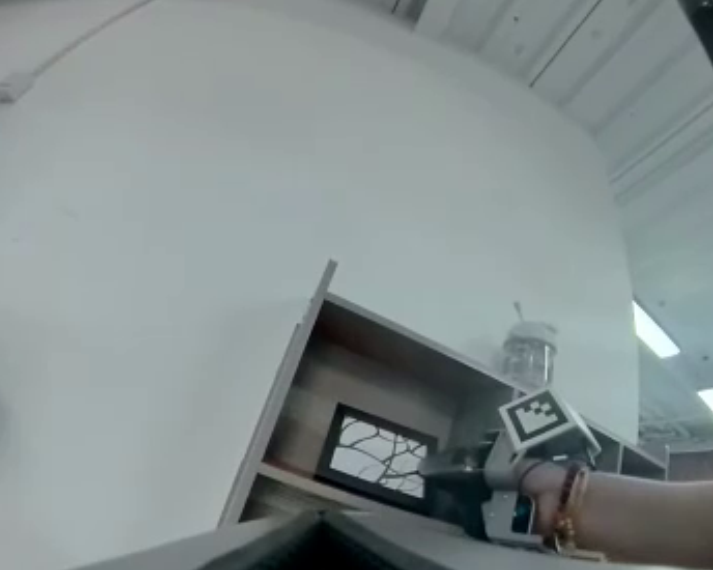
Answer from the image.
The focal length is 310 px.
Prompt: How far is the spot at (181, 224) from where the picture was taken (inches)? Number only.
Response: 20.0

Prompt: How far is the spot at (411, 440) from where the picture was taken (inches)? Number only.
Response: 15.5

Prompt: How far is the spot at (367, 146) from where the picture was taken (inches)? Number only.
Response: 29.6

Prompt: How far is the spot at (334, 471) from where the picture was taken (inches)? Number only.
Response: 13.4

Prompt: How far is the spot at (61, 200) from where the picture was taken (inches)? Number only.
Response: 17.8

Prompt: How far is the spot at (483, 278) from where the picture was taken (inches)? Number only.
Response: 26.8

